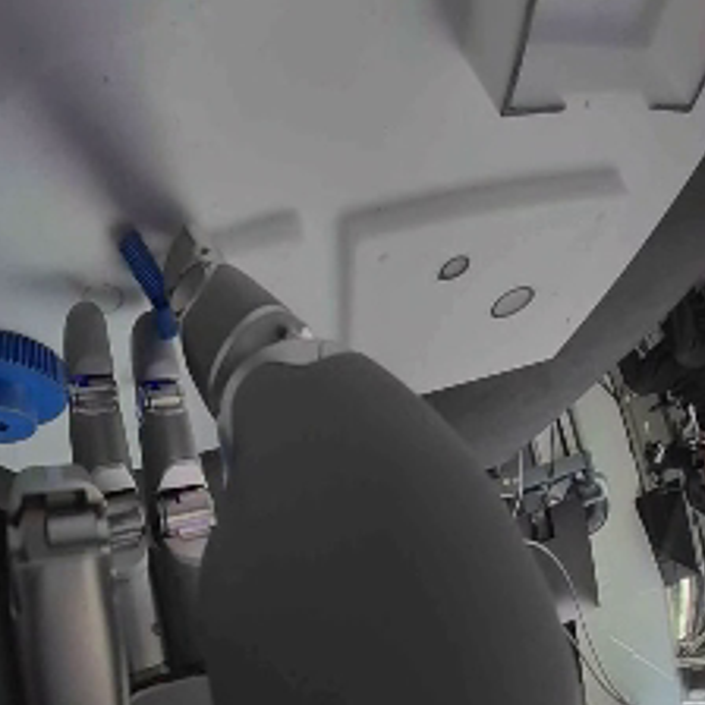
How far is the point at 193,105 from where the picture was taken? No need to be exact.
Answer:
0.09 m
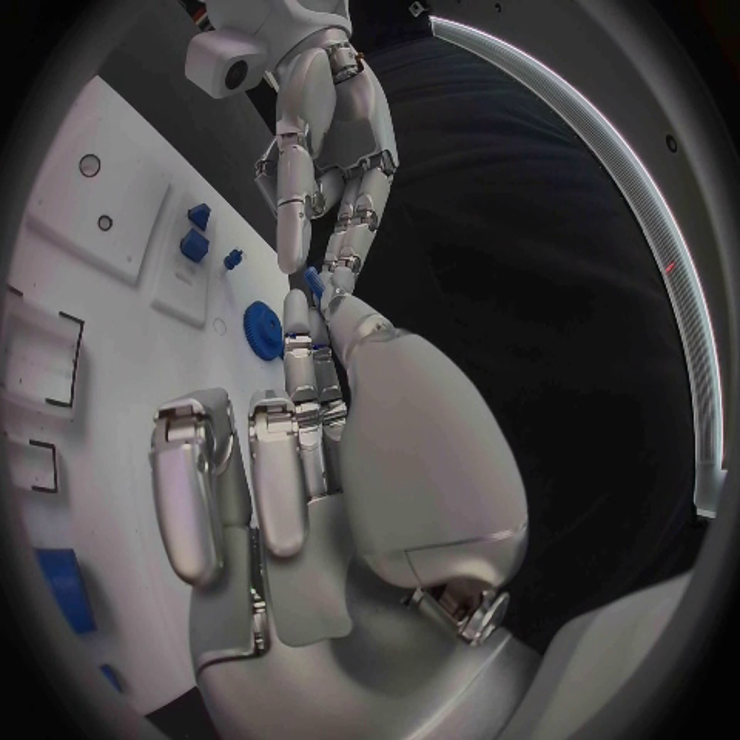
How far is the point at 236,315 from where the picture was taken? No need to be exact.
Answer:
0.20 m
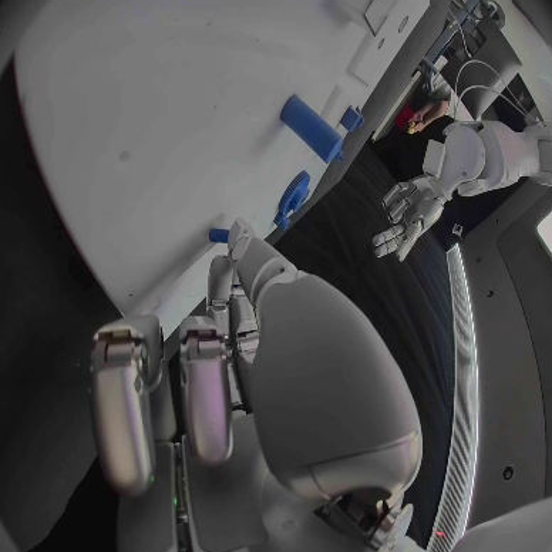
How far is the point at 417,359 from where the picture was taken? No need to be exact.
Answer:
0.92 m
